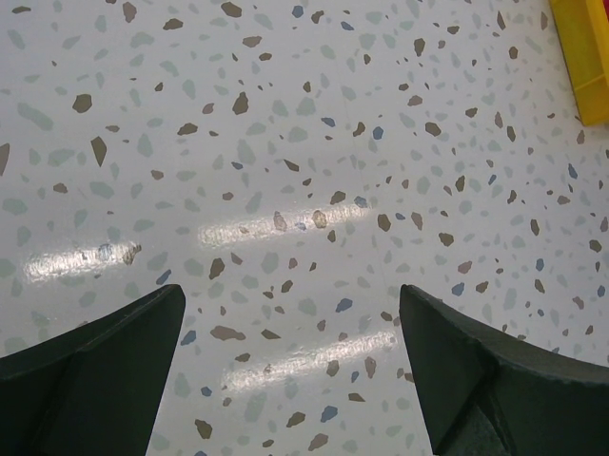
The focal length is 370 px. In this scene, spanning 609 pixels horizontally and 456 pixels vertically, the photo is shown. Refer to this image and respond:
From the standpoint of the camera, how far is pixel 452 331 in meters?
0.096

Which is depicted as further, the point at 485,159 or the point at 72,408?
the point at 485,159

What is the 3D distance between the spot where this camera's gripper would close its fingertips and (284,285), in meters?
0.208

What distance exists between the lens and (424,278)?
396 mm

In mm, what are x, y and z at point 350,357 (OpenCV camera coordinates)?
(39, 124, 362)

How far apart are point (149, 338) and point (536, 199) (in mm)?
477

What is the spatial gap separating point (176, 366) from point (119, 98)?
0.245m

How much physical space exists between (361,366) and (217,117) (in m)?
0.281

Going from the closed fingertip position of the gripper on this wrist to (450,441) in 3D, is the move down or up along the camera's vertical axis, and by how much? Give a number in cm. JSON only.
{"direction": "down", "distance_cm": 3.1}

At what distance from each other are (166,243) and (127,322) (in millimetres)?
241

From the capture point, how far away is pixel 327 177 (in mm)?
381

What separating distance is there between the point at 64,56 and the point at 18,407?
1.192ft

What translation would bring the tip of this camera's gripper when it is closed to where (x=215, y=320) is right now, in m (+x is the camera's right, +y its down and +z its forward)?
(-0.077, 0.056, 0.184)

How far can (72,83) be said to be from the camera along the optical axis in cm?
32.5

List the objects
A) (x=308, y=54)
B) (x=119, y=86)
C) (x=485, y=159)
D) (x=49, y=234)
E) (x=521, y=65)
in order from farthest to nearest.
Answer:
(x=521, y=65) > (x=485, y=159) > (x=308, y=54) > (x=119, y=86) > (x=49, y=234)

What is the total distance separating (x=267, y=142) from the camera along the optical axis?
1.207 feet

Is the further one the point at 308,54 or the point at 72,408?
the point at 308,54

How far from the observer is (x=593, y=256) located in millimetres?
467

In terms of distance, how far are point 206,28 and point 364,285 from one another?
11.91 inches

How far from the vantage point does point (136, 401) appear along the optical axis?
0.107 m

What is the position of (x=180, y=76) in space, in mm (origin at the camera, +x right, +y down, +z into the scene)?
(-125, -148, 352)

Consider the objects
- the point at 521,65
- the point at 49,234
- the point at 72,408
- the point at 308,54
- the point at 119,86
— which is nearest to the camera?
the point at 72,408

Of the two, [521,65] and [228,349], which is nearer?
[228,349]

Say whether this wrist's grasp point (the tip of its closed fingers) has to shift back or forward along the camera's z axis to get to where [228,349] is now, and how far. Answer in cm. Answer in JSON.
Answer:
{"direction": "forward", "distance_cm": 18.4}

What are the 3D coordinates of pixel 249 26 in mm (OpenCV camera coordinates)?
(-63, -212, 379)

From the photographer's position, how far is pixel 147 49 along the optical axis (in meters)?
0.347

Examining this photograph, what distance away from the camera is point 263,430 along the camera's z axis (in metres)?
0.331
